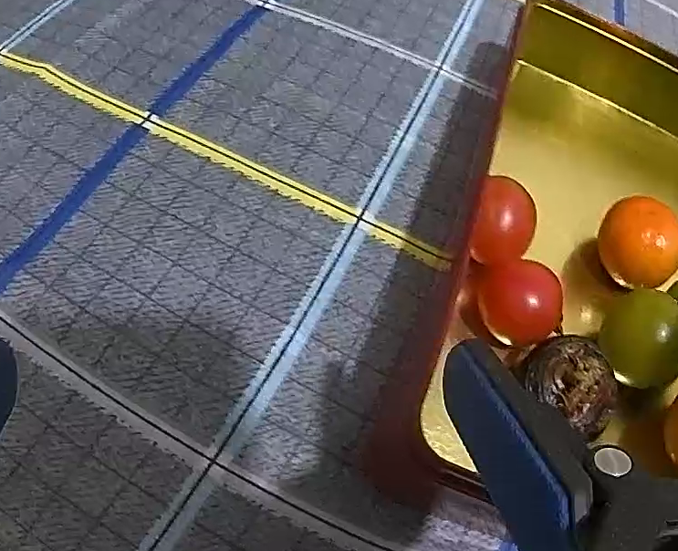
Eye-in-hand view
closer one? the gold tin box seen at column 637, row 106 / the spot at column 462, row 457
spot at column 462, row 457
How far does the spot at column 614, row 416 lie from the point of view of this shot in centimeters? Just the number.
19.9
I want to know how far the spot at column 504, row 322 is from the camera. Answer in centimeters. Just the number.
18.7
